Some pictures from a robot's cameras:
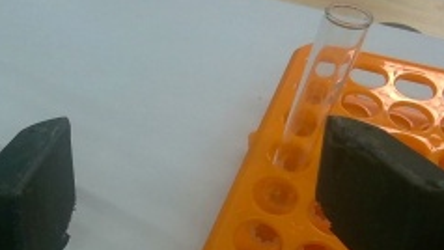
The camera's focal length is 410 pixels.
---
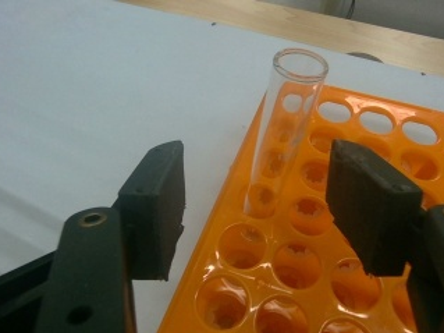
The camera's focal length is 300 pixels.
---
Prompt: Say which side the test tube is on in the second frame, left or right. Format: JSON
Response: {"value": "right"}

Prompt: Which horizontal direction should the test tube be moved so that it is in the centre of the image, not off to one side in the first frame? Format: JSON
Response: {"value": "left"}

